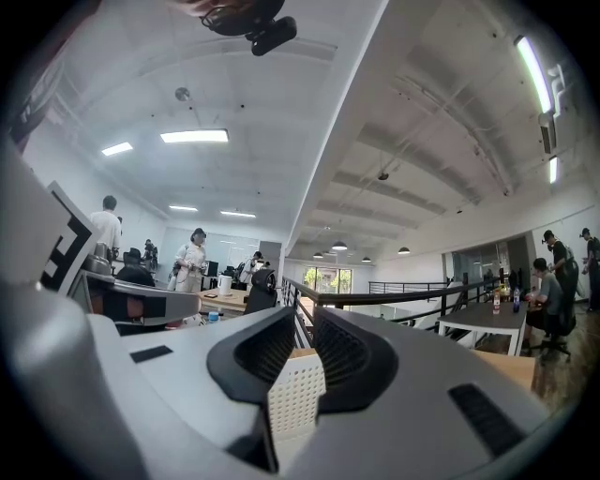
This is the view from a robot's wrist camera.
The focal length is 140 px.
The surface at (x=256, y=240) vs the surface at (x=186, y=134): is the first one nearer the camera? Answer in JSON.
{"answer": false}

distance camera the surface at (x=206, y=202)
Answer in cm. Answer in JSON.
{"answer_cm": 538}

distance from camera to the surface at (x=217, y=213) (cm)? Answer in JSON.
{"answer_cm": 546}

